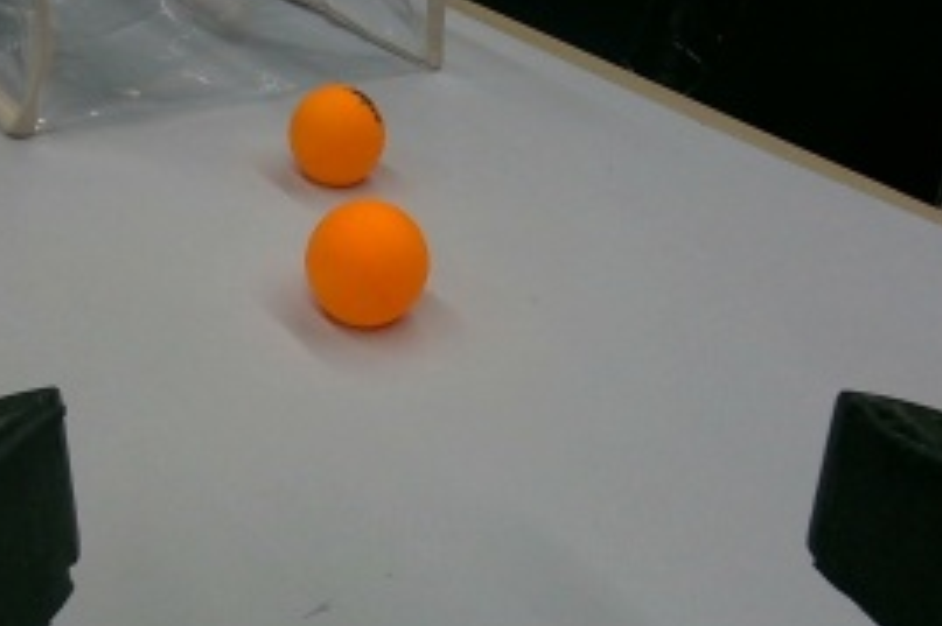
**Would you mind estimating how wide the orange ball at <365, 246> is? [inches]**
~1.5in

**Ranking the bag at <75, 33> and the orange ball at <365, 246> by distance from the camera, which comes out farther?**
the bag

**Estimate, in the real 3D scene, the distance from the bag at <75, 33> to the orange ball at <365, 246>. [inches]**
~11.0in

